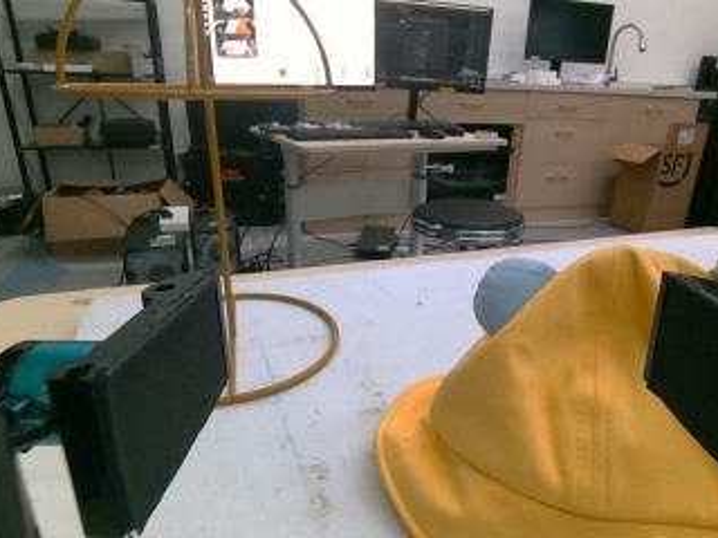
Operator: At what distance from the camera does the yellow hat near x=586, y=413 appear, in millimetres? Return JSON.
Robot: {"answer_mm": 195}
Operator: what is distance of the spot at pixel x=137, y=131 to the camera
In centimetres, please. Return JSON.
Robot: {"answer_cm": 270.3}
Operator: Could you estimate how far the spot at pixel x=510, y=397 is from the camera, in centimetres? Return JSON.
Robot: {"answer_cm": 20.3}
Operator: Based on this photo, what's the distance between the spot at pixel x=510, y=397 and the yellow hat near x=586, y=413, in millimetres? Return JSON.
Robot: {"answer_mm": 31}
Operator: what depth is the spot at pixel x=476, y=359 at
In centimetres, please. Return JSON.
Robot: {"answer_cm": 21.5}
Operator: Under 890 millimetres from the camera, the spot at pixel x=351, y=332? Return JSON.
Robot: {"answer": true}
